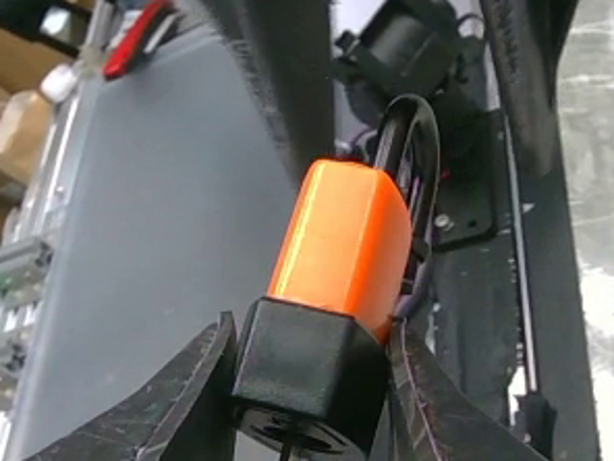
**Question:** Which of the two, the spot at pixel (57, 291) or the spot at pixel (471, 428), is further from the camera?
Options: the spot at pixel (57, 291) | the spot at pixel (471, 428)
**Answer:** the spot at pixel (57, 291)

**Question:** Check if the spot at pixel (44, 158) is closer to camera than the spot at pixel (426, 48).
Options: Yes | No
**Answer:** No

**Question:** What is the distance between the camera and the spot at pixel (200, 131)?
Options: 67.3 inches | 16.5 inches | 33.3 inches | 8.2 inches
**Answer:** 33.3 inches

**Question:** Depth estimate for the spot at pixel (177, 441), please.
Options: 7.7 inches | 3.6 inches
**Answer:** 3.6 inches

